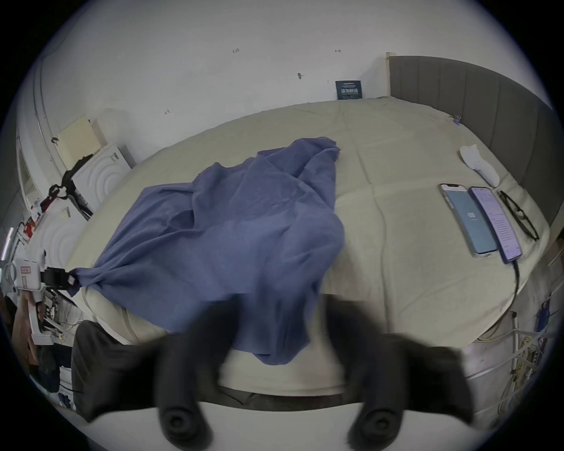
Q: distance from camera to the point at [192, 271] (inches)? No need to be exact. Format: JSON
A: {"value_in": 8}
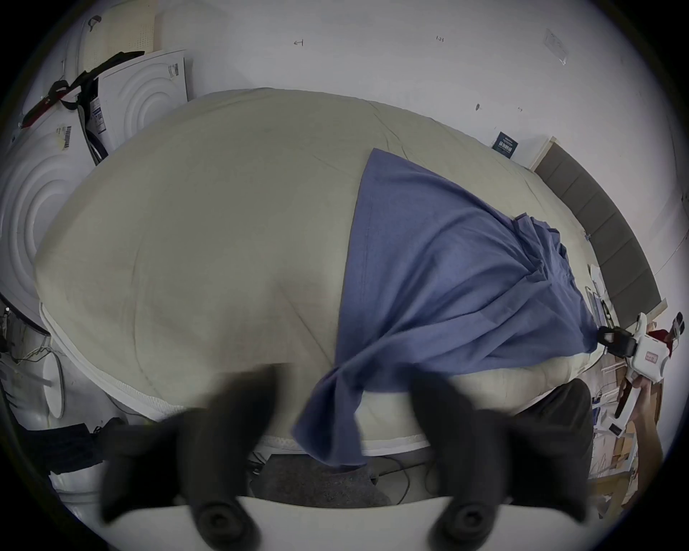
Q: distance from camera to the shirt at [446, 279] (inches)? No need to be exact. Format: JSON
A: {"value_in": 9}
